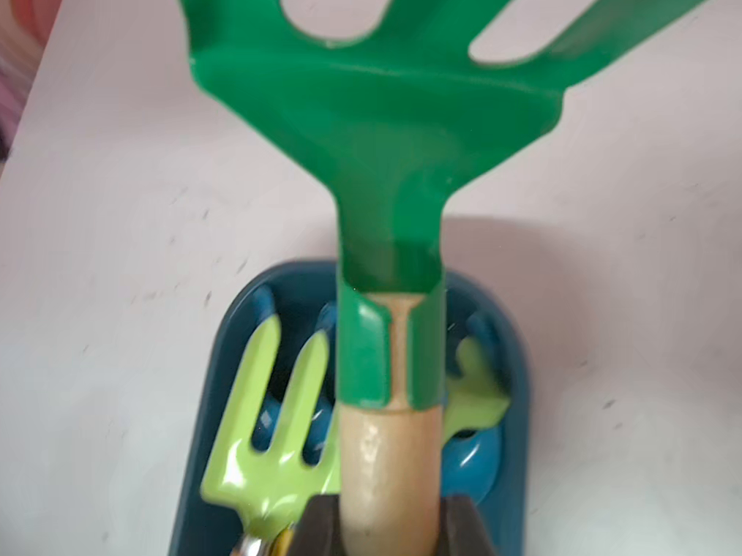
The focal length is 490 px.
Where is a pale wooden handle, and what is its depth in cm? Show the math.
Location: (391, 441)
Edge pixels: (342, 543), (436, 543)
Size in the image = 436 − 342 = 94 px
Actual size ≈ 1.6 cm
Depth = focal length × actual size / size in the image = 490 × 1.6 / 94 = 8.3 cm
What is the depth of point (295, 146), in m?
0.087
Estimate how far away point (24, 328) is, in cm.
42.6
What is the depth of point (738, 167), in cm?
24.4
